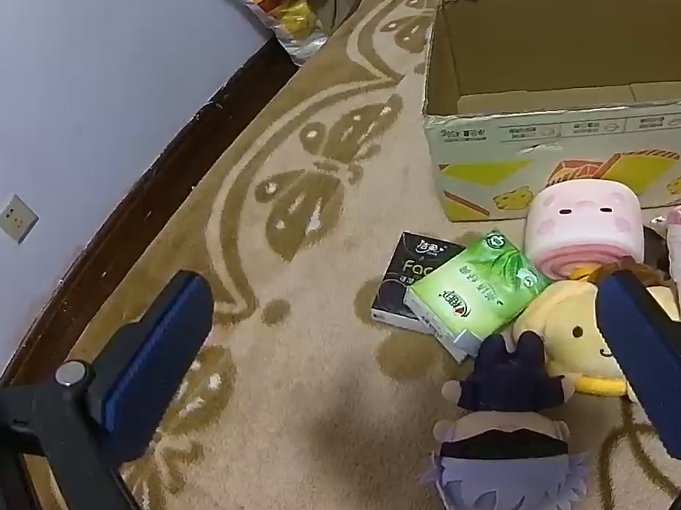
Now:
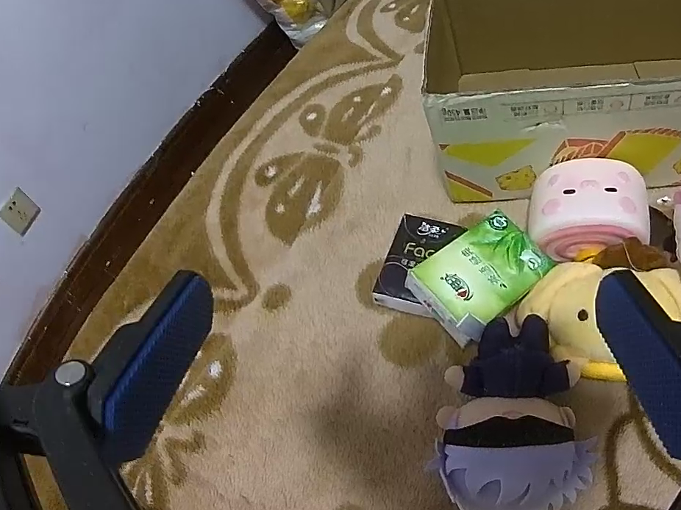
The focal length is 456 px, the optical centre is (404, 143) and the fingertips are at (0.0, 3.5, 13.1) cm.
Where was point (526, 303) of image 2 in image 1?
[522, 319]
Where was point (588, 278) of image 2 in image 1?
[583, 297]
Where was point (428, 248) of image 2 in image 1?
[426, 266]
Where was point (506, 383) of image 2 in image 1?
[502, 398]
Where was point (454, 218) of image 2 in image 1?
[452, 237]
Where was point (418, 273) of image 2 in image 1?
[417, 289]
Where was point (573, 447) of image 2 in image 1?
[567, 460]
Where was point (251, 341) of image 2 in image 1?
[250, 354]
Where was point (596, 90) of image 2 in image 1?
[592, 114]
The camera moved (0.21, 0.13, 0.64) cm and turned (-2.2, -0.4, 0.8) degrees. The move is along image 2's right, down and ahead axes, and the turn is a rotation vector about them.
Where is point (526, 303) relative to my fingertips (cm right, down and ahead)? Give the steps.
Match in image 1: (522, 319)
Lens distortion: too large to triangulate
Estimated depth ≈ 24.5 cm
Right of the camera ≈ 7.0 cm
Down from the camera ≈ 9.2 cm
Offset = (right, down, depth) - fingertips = (7.0, 9.2, 24.5) - (0.0, 3.5, 13.1) = (7.0, 5.7, 11.4) cm
Would the fingertips close on that exact spot? no
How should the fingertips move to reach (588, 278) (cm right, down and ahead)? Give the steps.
Match in image 1: (583, 297)
Lens distortion: too large to triangulate
Estimated depth ≈ 23.5 cm
Right of the camera ≈ 10.4 cm
Down from the camera ≈ 7.7 cm
Offset = (right, down, depth) - fingertips = (10.4, 7.7, 23.5) - (0.0, 3.5, 13.1) = (10.4, 4.2, 10.4) cm
Would the fingertips close on that exact spot? no
